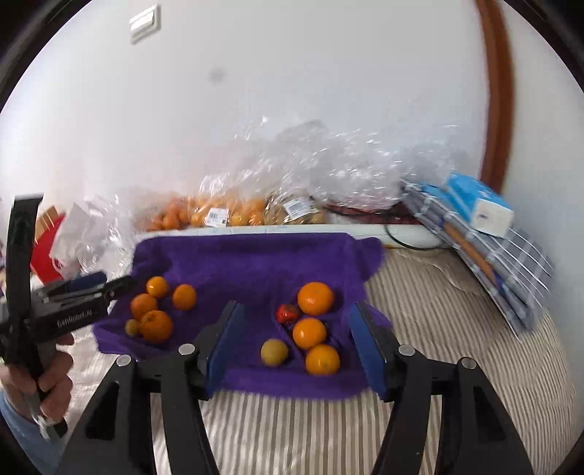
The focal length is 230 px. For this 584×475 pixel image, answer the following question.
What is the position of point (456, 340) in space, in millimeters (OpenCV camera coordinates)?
(186, 107, 198)

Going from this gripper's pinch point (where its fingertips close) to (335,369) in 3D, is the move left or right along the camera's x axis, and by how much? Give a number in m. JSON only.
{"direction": "right", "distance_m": 0.032}

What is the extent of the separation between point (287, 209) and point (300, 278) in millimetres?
135

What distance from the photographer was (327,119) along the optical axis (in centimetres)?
38.5

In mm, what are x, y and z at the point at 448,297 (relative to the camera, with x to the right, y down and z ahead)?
(204, 66, 248)

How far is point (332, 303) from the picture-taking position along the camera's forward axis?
0.241 meters

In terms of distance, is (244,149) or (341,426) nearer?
(341,426)

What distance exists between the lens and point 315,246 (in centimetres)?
31.8

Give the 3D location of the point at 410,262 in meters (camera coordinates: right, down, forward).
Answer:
(0.171, 0.021, 0.307)

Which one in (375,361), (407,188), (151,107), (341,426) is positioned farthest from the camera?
(151,107)

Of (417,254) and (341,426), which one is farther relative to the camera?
(417,254)

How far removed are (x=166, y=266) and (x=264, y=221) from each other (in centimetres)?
19.0

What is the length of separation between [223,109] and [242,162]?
12.1 cm

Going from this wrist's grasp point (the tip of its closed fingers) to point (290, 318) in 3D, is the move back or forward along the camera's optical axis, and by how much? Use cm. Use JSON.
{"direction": "forward", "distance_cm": 10.5}

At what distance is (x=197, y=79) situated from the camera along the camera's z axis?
1.073 ft

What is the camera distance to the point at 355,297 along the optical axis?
0.733 ft

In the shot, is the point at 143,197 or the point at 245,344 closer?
the point at 245,344

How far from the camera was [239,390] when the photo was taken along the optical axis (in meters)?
0.184

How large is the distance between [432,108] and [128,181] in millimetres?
753

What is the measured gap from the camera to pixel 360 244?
0.307 meters

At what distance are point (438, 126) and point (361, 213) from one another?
0.920 feet

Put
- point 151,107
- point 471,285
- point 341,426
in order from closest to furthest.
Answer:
point 341,426 → point 471,285 → point 151,107

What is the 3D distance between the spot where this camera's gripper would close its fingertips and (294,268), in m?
0.178

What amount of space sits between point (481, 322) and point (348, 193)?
11.18 inches

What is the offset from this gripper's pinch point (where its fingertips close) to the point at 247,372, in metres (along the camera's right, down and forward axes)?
(-0.044, 0.072, 0.043)

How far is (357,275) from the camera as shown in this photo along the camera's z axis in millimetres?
245

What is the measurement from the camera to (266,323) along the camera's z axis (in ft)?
0.806
